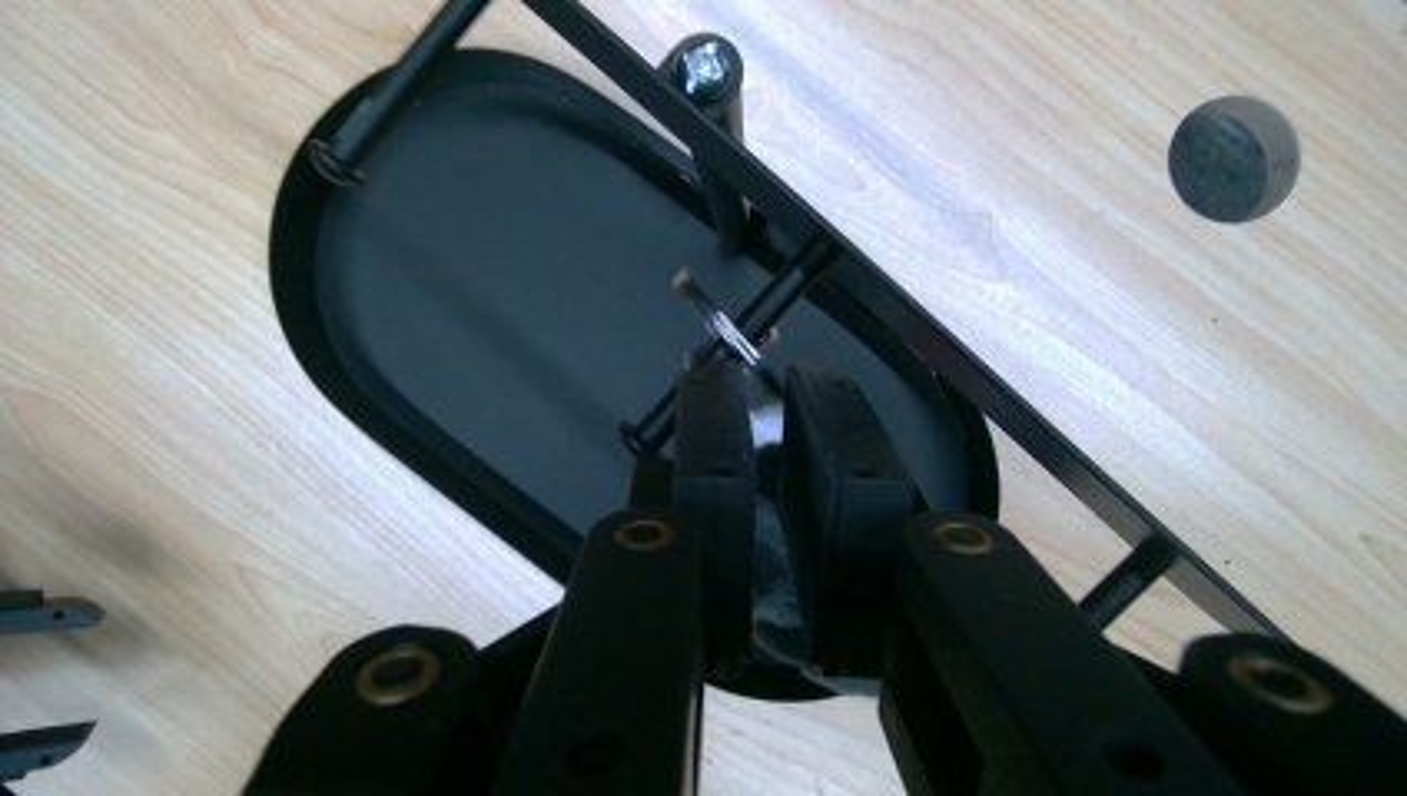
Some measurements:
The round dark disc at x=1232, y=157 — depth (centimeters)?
That's 27.7 centimeters.
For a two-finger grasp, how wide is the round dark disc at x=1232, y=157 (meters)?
Looks like 0.049 meters.
